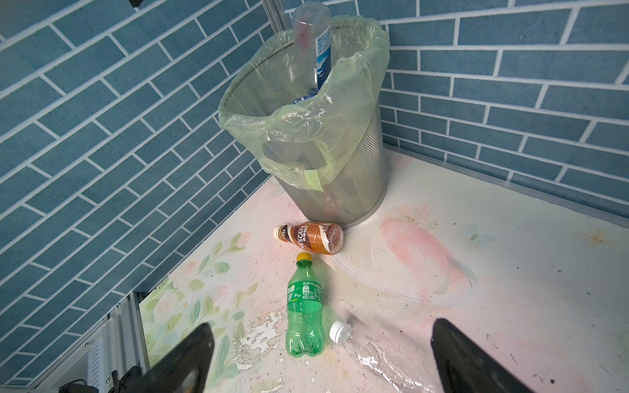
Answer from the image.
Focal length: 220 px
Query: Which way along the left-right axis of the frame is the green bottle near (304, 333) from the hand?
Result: left
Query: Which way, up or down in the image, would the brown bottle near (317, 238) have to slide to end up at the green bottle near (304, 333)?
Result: down
